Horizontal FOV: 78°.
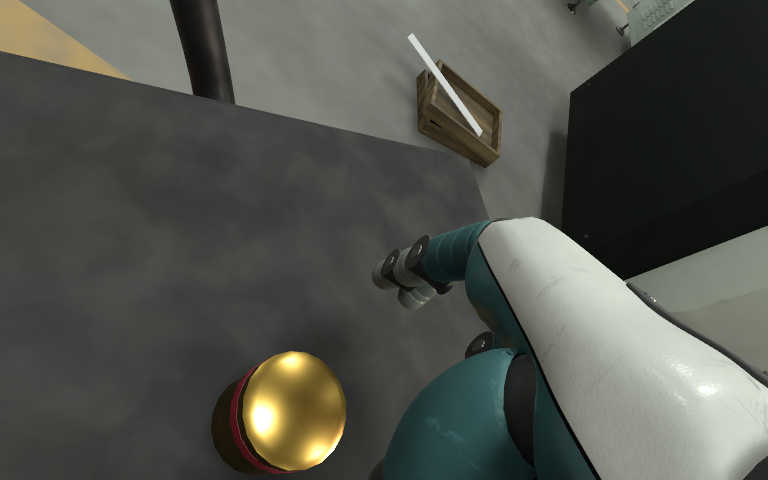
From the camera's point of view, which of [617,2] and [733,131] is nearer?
[733,131]

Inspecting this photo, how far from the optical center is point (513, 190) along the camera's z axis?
146.2 cm

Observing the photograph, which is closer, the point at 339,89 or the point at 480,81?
the point at 339,89

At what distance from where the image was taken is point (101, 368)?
226 millimetres

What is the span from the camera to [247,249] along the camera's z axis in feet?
0.980

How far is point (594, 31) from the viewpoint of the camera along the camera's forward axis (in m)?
2.831

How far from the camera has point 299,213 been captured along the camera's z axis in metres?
0.335

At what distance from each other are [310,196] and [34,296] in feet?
0.583

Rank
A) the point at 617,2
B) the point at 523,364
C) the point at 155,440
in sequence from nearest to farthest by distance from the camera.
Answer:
the point at 523,364, the point at 155,440, the point at 617,2

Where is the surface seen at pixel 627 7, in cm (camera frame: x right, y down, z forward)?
(192.4, -183.7, 372.8)

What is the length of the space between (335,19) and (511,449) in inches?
53.87

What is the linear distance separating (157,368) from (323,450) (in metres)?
0.095

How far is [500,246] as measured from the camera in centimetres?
12.6

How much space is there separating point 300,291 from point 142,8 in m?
0.882

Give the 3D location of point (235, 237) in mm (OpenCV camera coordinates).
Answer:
(-94, -2, 297)

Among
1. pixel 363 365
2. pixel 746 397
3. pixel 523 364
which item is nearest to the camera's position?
pixel 746 397

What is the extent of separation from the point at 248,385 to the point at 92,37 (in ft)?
2.851

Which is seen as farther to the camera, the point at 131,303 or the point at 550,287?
the point at 131,303

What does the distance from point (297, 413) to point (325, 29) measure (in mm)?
1209

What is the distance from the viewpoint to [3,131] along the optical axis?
244 mm

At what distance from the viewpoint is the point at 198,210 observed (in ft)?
0.952

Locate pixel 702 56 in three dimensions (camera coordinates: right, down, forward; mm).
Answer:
(845, -487, 1252)

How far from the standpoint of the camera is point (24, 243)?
0.229 metres
